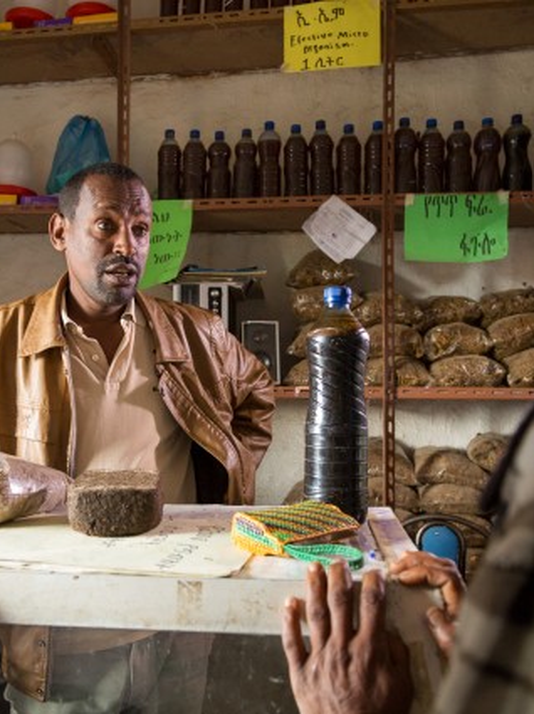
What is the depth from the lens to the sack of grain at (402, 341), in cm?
226.6
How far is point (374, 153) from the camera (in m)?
2.270
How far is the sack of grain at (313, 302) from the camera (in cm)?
234.7
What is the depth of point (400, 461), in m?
2.260
